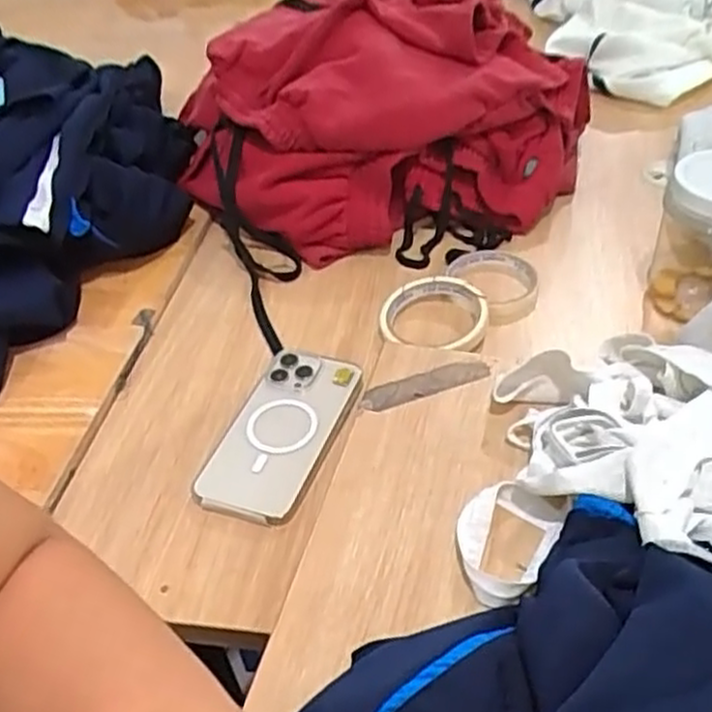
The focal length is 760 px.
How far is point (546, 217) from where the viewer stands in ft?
2.59

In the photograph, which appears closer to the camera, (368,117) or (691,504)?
(691,504)

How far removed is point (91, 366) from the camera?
661mm

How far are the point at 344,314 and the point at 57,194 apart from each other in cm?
26.5

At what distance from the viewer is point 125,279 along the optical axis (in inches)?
29.11

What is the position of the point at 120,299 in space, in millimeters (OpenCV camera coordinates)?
(-220, -53, 723)

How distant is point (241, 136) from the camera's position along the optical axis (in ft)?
2.52

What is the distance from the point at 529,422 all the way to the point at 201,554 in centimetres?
24.2

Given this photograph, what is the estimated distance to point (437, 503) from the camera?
0.48m

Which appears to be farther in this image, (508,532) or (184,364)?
(184,364)

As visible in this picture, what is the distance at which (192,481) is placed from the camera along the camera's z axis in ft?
1.82

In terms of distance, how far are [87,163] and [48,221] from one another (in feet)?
0.34

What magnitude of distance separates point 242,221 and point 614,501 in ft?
1.59

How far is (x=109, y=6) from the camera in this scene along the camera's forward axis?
136.0 centimetres

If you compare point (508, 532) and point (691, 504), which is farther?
point (508, 532)

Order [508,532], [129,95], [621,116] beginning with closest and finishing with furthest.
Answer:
[508,532] < [129,95] < [621,116]

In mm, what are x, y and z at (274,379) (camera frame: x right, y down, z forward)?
(-67, 20, 623)

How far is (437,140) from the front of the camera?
736 millimetres

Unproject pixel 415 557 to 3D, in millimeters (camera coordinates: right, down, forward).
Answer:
(36, 122, 456)

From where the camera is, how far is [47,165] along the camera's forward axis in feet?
2.22

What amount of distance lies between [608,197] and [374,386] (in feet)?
1.45

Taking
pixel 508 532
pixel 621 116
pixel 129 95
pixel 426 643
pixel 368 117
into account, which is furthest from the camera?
pixel 621 116

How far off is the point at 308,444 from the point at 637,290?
1.152 ft
